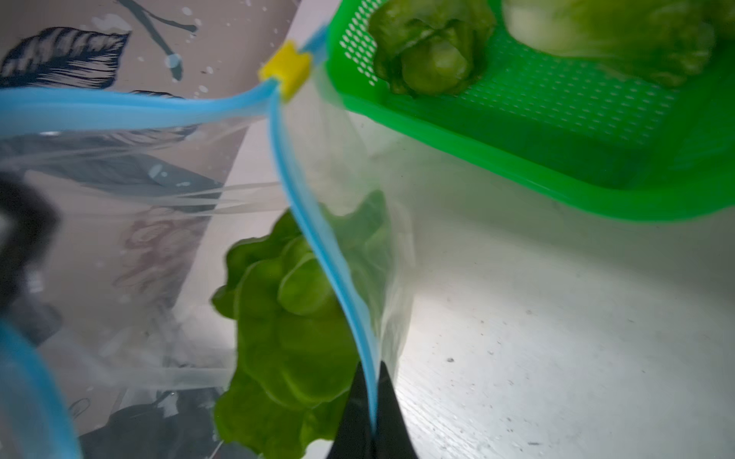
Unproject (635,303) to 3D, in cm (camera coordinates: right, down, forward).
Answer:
(20.6, 5.5, 19.9)

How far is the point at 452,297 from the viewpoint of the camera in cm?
26.7

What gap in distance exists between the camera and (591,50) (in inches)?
8.27

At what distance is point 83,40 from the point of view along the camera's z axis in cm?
39.4

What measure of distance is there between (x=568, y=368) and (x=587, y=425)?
1.46 inches

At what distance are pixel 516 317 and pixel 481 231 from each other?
8.2 centimetres

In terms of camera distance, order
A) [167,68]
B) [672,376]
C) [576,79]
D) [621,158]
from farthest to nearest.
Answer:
[167,68]
[576,79]
[621,158]
[672,376]

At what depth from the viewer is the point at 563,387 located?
209 mm

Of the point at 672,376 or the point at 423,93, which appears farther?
the point at 423,93

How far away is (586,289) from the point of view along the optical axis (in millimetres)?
216

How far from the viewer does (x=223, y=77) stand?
1.802 ft

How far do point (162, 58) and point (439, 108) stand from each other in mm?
508

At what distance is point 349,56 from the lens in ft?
1.060

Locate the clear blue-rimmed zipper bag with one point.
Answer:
[315, 238]

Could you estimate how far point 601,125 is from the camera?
0.770 feet

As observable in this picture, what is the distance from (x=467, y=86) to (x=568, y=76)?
94 millimetres

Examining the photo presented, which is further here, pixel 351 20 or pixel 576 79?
pixel 351 20

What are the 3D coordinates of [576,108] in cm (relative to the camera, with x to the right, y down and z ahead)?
(19.9, -10.6, 24.7)
